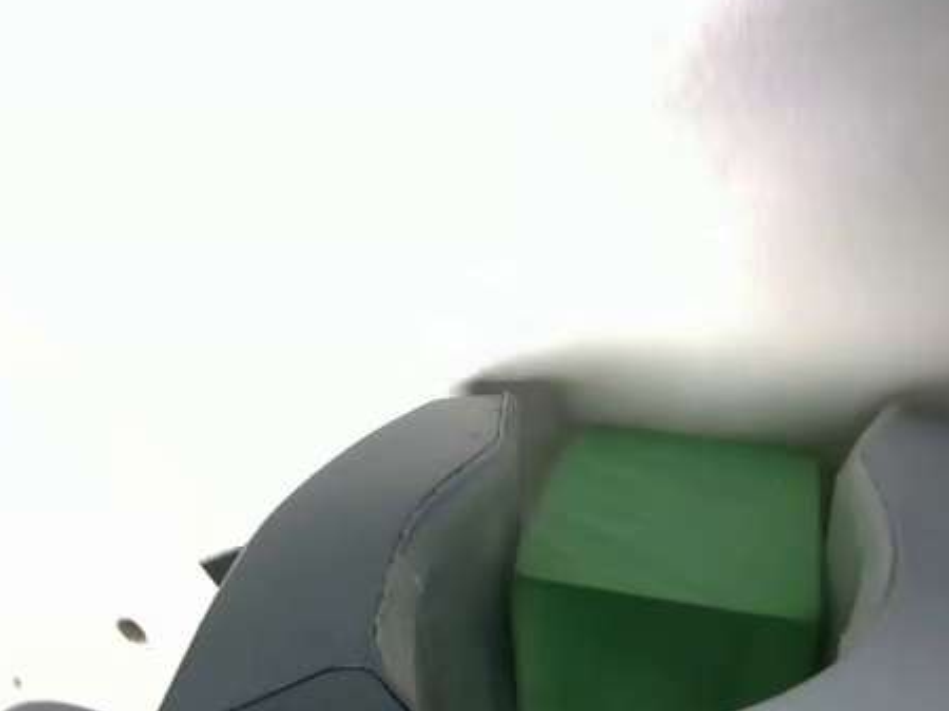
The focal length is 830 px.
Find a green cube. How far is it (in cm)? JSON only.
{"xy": [673, 572], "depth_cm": 10.6}
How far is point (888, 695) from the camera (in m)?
0.06
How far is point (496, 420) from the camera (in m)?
0.11
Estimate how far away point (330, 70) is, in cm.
11.8
